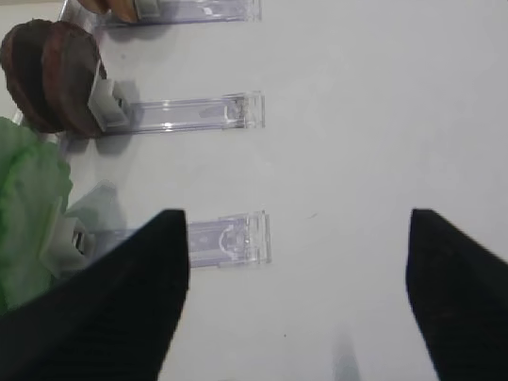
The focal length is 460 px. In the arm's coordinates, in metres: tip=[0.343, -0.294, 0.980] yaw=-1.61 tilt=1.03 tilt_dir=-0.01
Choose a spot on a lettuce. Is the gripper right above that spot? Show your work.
Lettuce: at (27, 206)
Going straight down, the gripper lands at: (306, 378)
Gap right in the picture ≈ -0.140 m
Gap up in the picture ≈ 0.064 m
Picture right, in the arm's axes = (cos(yaw), sin(yaw)) = (cos(-1.61), sin(-1.61)) = (-0.039, -0.999)
Picture up, in the arm's axes = (-sin(yaw), cos(yaw)) = (0.999, -0.039)
Move = gap right × picture right + gap up × picture up = -0.140 × (-0.039, -0.999) + 0.064 × (0.999, -0.039) = (0.069, 0.137) m
New position = tip + move = (0.343, -0.294) + (0.069, 0.137) = (0.412, -0.157) m
Distance to move = √(0.069² + 0.137²) = 0.153 m
Lined up (within 0.02 m)? 0.153 ≥ 0.02, so no
